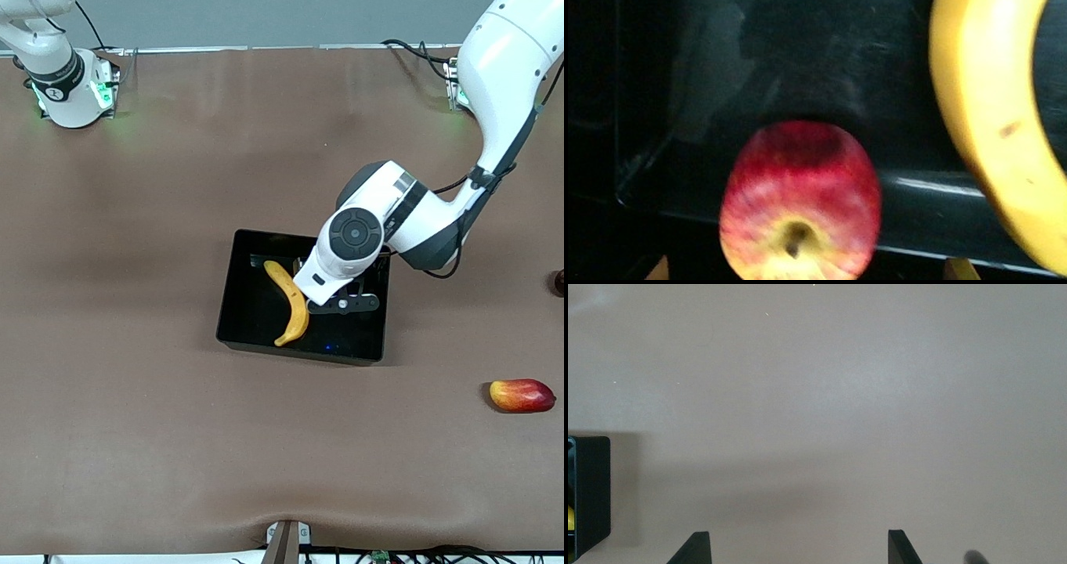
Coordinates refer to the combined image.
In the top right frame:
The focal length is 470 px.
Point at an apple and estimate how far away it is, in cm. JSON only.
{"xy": [799, 208], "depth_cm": 17.1}
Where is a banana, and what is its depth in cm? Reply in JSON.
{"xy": [1001, 52], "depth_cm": 18.0}
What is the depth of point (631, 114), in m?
0.228
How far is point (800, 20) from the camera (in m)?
0.209
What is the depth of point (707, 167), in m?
0.238
